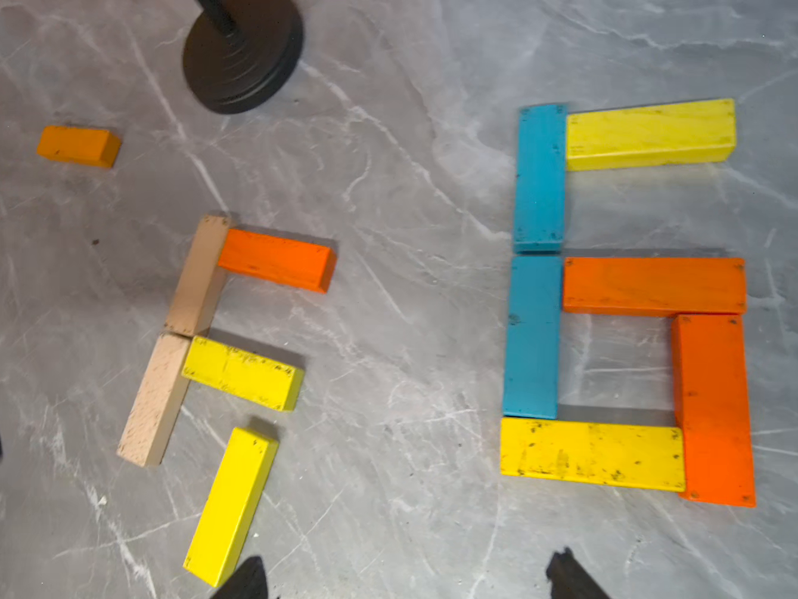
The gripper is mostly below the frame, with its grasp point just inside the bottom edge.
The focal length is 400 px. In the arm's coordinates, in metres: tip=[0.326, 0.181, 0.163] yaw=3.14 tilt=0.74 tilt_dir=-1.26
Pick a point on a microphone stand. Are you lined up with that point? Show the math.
Microphone stand: pixel (242, 55)
Going straight down, the gripper lands at: (479, 503)
Error right in the picture ~ -0.187 m
Error up in the picture ~ 0.329 m
Picture right, in the arm's axes = (cos(yaw), sin(yaw)) = (cos(3.14), sin(3.14)) = (-1.000, 0.002)
Picture up, in the arm's axes = (-sin(yaw), cos(yaw)) = (-0.002, -1.000)
Move = error right * picture right + error up * picture up = -0.187 * (-1.000, 0.002) + 0.329 * (-0.002, -1.000) = (0.186, -0.329) m
New position = tip + move = (0.326, 0.181) + (0.186, -0.329) = (0.512, -0.148) m
Distance to move = sqrt(0.186**2 + (-0.329)**2) = 0.378 m
Lined up (within 0.02 m)? 0.378 >= 0.02, so no
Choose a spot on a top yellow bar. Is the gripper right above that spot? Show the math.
Top yellow bar: pixel (650, 132)
Going straight down, the gripper lands at: (479, 503)
Error right in the picture ~ 0.109 m
Error up in the picture ~ 0.202 m
Picture right, in the arm's axes = (cos(yaw), sin(yaw)) = (cos(3.14), sin(3.14)) = (-1.000, 0.002)
Picture up, in the arm's axes = (-sin(yaw), cos(yaw)) = (-0.002, -1.000)
Move = error right * picture right + error up * picture up = 0.109 * (-1.000, 0.002) + 0.202 * (-0.002, -1.000) = (-0.109, -0.202) m
New position = tip + move = (0.326, 0.181) + (-0.109, -0.202) = (0.217, -0.021) m
Distance to move = sqrt((-0.109)**2 + (-0.202)**2) = 0.230 m
Lined up (within 0.02 m)? 0.230 >= 0.02, so no
